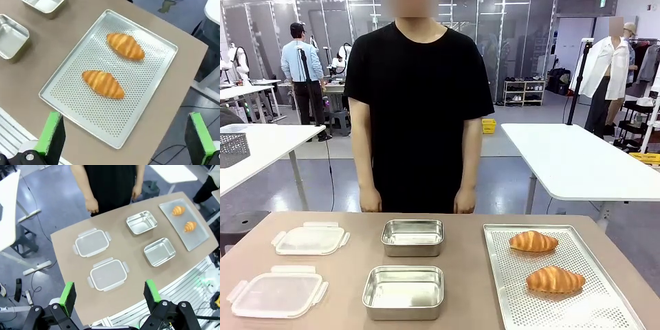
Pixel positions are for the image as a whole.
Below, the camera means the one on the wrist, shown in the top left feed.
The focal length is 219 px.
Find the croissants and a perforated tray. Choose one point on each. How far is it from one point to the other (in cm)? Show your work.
Croissants: pixel (104, 83), depth ≈ 65.1 cm
Perforated tray: pixel (83, 91), depth ≈ 68.1 cm
Difference in the image plane ≈ 7.6 cm
Depth difference = 68.1 − 65.1 = 3.0 cm
Straight-line distance = √(difference in the image plane² + depth difference²) = √(7.6² + 3.0²) = 8.2 cm
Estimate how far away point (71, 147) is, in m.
0.602
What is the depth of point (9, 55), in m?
0.705
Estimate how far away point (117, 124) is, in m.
0.644
